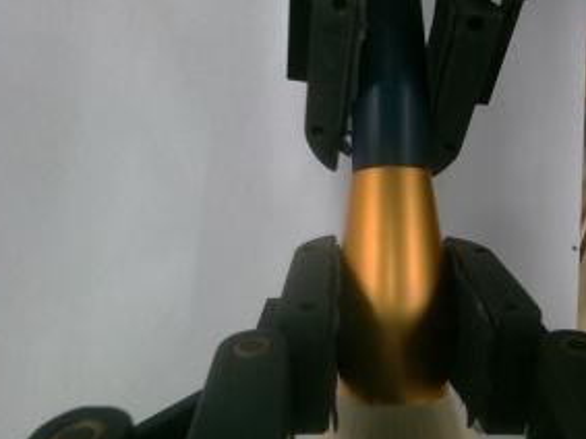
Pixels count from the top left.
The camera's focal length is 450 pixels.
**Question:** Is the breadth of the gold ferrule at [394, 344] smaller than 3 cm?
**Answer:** Yes

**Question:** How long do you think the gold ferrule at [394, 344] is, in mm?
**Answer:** 39 mm

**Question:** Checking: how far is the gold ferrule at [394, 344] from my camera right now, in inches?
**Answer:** 2.9 in

